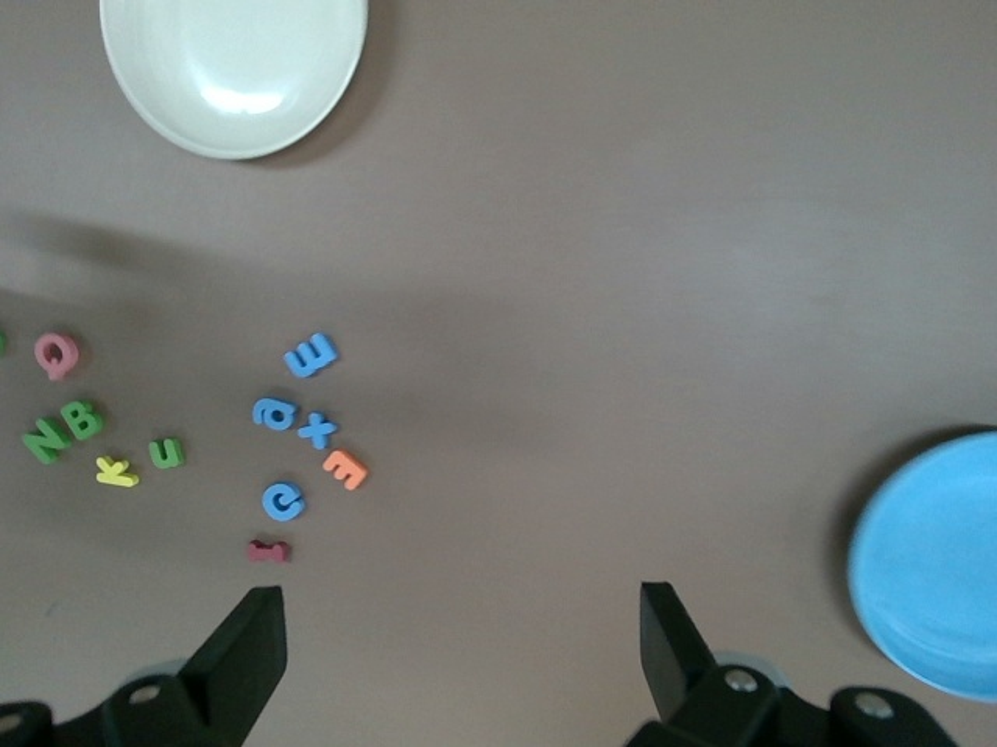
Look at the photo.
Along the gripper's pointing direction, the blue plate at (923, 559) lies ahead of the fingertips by 0.263 meters.
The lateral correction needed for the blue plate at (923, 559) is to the right.
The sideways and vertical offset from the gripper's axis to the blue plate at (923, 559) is 0.324 meters to the right and 0.108 meters down.
